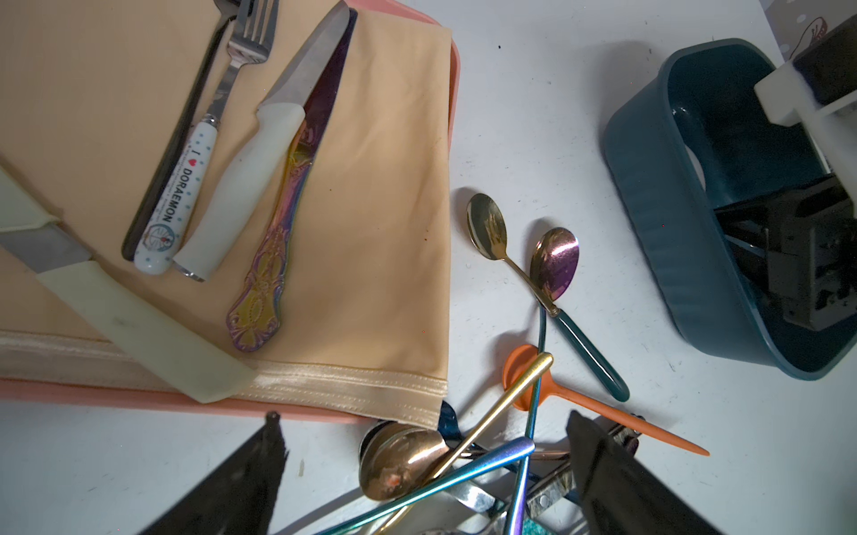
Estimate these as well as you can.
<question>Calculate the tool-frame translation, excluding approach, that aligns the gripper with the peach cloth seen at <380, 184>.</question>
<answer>Left: 0.031 meters / up: 0.040 meters.</answer>
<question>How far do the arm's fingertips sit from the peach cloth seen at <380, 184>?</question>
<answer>0.148 meters.</answer>
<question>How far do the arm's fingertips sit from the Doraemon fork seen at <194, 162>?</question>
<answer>0.177 meters.</answer>
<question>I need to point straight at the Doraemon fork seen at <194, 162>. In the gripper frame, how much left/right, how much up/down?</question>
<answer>Left: 0.127 meters / up: 0.059 meters.</answer>
